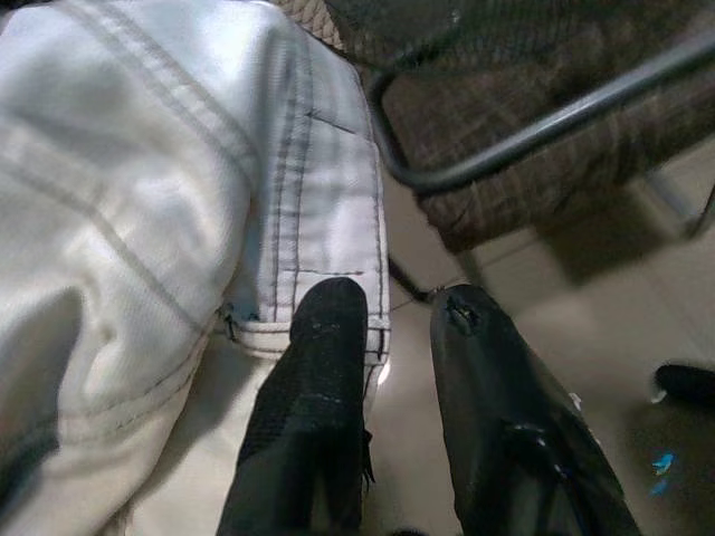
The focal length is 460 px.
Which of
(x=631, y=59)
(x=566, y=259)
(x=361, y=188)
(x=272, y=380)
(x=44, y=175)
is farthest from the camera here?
(x=566, y=259)

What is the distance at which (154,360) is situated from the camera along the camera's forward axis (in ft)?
0.337

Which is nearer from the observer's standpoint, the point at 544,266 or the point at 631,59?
the point at 631,59

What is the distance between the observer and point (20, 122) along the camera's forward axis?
99 mm

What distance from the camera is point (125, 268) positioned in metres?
0.099

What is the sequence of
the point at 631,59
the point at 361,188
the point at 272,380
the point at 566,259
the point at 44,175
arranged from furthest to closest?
the point at 566,259
the point at 631,59
the point at 361,188
the point at 44,175
the point at 272,380

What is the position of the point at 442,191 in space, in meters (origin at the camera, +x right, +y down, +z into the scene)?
(0.091, -0.085, 0.498)

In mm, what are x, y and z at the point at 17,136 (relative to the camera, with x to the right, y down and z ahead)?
(-76, -29, 99)

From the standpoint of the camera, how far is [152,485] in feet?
0.380

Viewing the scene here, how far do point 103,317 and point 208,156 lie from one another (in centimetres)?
4.5

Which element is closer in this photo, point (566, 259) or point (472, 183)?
point (472, 183)

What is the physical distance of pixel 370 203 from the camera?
144 millimetres

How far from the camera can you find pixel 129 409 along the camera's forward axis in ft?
0.339

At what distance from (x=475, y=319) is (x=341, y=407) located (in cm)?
2.9

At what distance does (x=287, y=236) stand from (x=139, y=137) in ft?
0.147

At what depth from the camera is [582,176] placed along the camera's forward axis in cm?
49.5

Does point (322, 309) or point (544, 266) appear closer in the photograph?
point (322, 309)

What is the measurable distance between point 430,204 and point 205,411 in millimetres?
421

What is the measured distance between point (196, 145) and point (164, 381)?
0.190 ft

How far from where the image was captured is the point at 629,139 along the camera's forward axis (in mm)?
473

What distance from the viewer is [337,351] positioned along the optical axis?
72 millimetres

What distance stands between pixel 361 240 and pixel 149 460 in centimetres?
8.0

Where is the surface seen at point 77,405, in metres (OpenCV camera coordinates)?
(-0.063, 0.030, 0.100)
